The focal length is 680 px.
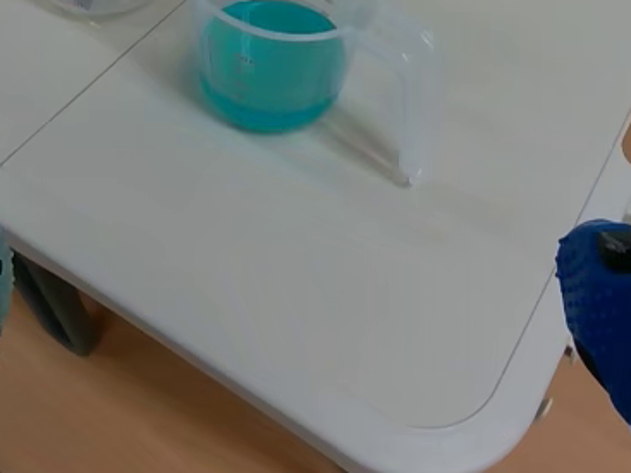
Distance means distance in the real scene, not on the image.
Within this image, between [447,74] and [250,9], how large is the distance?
0.404ft

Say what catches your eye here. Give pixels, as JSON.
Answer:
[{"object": "blue beaker", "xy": [277, 33]}]

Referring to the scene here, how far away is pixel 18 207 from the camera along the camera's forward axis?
1.075ft

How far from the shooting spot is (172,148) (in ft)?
1.156

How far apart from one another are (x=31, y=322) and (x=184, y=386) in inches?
5.11

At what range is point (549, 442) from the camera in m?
0.524

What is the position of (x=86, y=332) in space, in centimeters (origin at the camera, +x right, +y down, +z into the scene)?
(-16.4, 6.9, 49.1)

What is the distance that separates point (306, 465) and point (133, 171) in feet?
0.897

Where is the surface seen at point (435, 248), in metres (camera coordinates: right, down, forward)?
(0.062, 0.006, 0.344)

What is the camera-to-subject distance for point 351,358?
312 mm

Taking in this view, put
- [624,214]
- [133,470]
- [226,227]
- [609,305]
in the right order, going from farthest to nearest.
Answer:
[133,470] > [624,214] > [226,227] > [609,305]

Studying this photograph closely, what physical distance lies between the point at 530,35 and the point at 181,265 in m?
0.266

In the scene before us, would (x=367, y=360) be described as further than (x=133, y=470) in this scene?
No

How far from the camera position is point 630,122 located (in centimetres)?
39.9

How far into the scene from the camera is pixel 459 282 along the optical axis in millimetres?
336

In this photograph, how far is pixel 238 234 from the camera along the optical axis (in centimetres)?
33.4

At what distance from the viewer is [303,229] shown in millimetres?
340

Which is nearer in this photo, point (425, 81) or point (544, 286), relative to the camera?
point (425, 81)
